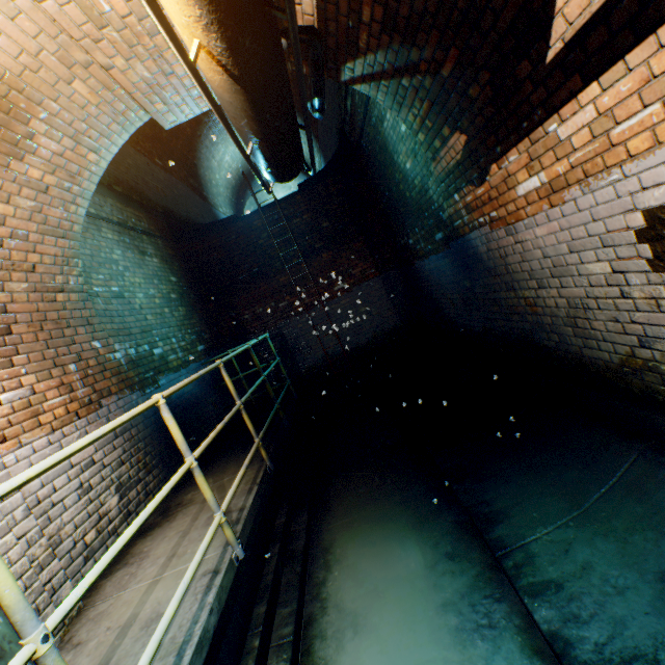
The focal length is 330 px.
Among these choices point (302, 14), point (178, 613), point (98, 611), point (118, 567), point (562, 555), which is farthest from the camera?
point (118, 567)

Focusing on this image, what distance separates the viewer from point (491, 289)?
3994 millimetres

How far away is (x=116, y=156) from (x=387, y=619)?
849 cm

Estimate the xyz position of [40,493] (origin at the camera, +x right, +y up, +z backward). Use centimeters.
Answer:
(-236, -129, -268)

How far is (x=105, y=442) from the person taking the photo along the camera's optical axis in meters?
3.48

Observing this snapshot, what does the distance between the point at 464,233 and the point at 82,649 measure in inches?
192

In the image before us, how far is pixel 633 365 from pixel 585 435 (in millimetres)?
752

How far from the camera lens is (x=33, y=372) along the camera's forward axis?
3004 millimetres

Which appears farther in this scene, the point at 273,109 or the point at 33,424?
the point at 33,424

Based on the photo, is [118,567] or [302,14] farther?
[118,567]

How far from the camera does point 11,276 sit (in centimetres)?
293

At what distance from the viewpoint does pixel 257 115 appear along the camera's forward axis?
2.08 meters

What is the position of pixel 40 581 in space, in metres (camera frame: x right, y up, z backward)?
(-2.01, -1.71, -2.29)

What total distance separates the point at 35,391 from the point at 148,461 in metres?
1.48

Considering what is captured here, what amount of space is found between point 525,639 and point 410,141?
197 inches

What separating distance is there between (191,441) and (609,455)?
492 centimetres

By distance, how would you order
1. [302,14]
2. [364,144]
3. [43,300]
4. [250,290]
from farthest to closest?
[250,290] > [364,144] > [43,300] > [302,14]

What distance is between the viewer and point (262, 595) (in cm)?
283

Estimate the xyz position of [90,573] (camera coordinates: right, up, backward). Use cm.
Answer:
(-101, -101, -139)

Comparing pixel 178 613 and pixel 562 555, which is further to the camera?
pixel 562 555

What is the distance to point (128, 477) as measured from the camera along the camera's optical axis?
3.58 metres

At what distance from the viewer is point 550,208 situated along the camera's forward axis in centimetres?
250

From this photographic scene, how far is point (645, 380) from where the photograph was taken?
2.36m
